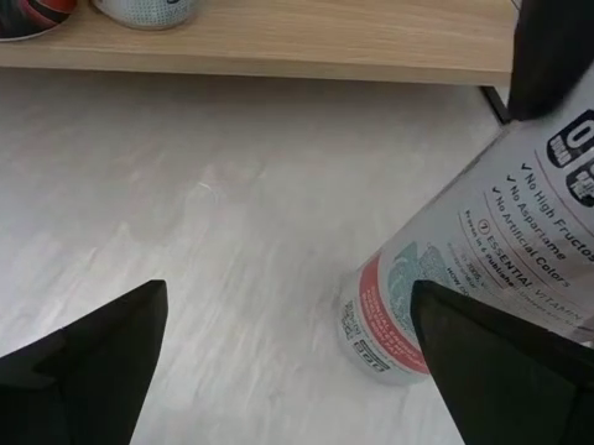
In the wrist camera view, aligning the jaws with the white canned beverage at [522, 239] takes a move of two inches to the right and one inch up.
